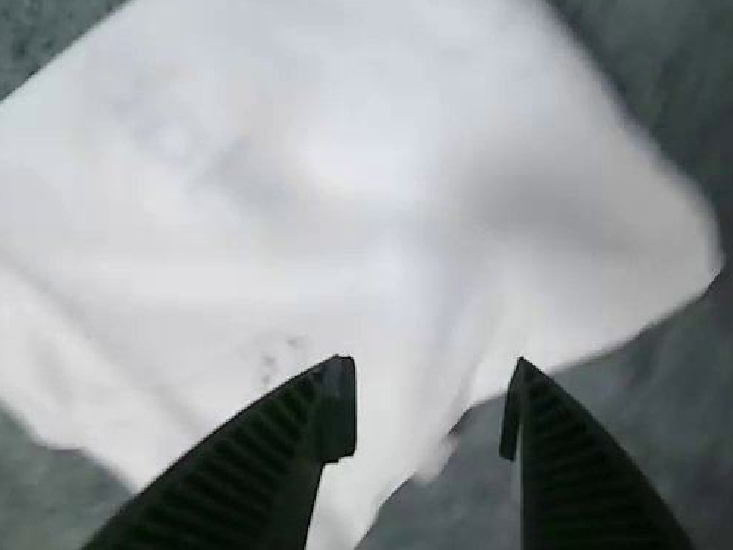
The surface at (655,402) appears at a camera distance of 20.2 cm.
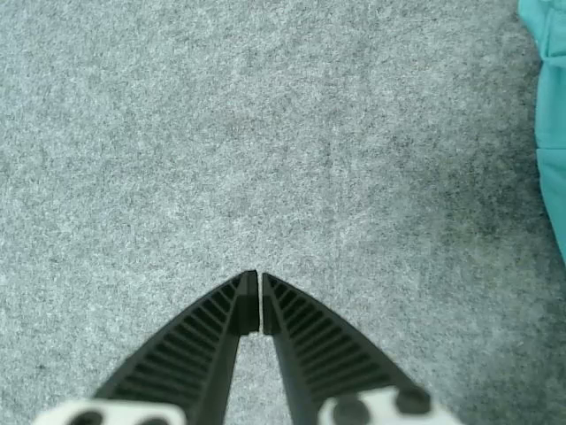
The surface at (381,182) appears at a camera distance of 21.7 cm.
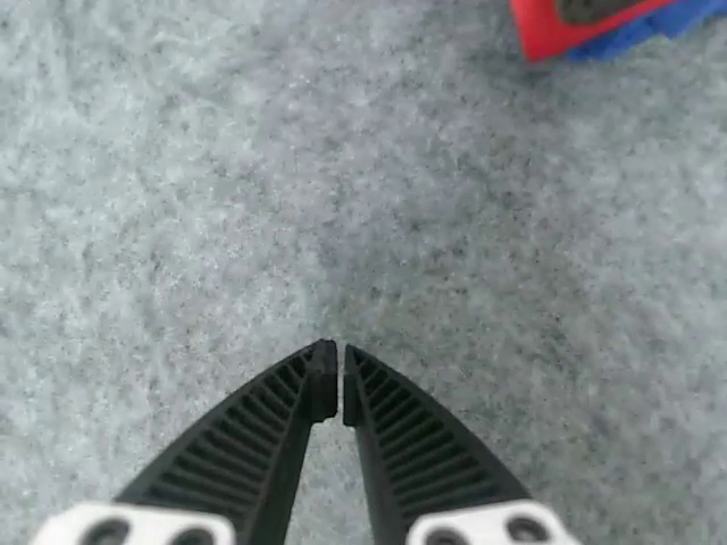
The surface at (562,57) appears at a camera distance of 12.0 cm.
